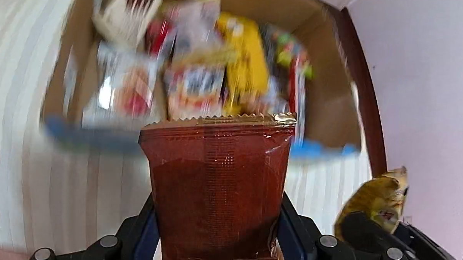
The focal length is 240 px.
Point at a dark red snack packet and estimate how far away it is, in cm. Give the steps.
Location: (217, 191)
Opposite edges: (153, 200), (283, 192)
Size in pixels = √((283 − 153)² + (200 − 192)²) = 130 px
True size ≈ 5.6 cm
Distance from the camera = focal length × true size / size in pixels = 240 × 5.6 / 130 = 10.3 cm
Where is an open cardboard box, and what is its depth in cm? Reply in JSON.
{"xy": [327, 33], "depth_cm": 32.3}
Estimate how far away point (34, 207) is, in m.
0.214
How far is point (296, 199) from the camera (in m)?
0.363
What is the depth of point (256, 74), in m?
0.310
